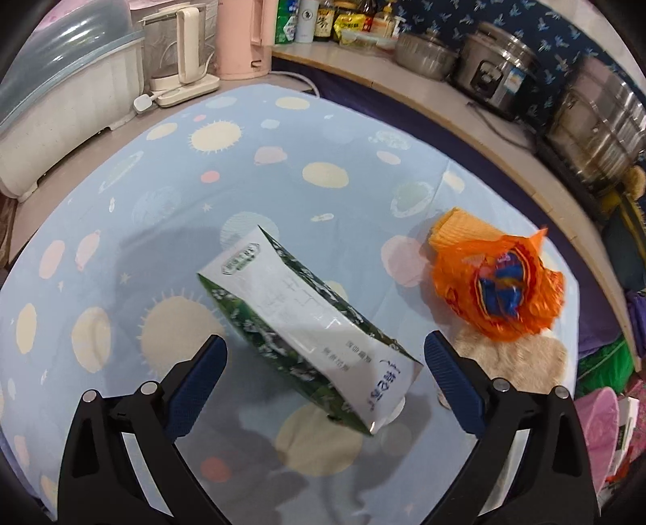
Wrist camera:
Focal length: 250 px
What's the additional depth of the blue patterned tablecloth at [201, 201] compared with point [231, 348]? roughly 54 mm
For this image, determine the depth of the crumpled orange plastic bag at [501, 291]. roughly 129 mm
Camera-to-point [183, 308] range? roughly 148 mm
